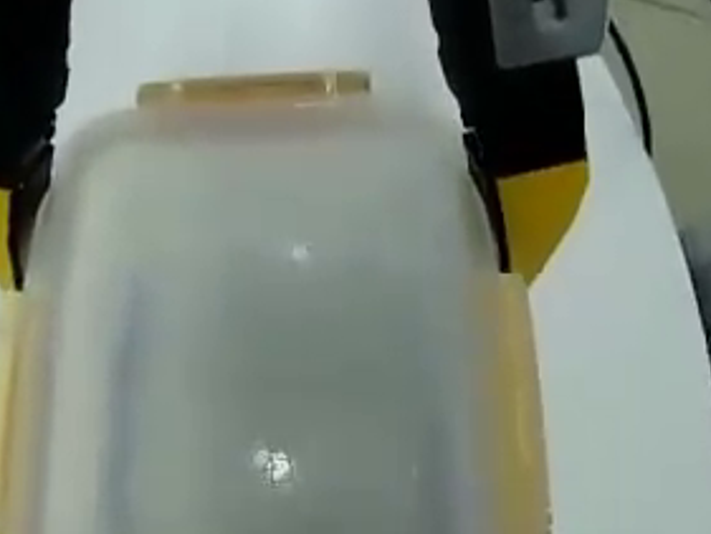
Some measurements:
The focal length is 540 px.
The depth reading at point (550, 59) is 84 millimetres.
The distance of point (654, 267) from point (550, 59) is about 161 millimetres.
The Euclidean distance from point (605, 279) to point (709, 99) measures 1886 millimetres.
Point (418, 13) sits 270 millimetres from the camera.
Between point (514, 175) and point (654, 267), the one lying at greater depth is point (654, 267).
